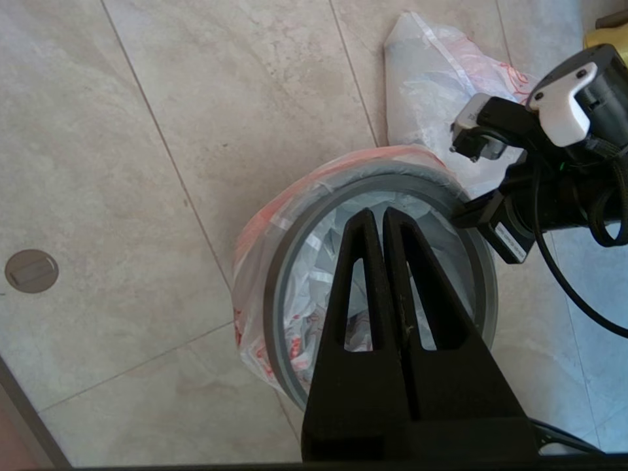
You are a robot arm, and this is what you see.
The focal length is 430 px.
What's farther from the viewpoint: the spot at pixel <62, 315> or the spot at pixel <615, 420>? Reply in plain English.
Looks like the spot at pixel <615, 420>.

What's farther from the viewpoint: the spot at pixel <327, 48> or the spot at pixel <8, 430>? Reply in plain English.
Looks like the spot at pixel <327, 48>.

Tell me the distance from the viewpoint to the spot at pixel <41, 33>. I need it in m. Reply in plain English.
I'd say 0.584 m.

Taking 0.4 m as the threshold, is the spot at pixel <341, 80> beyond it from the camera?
Yes

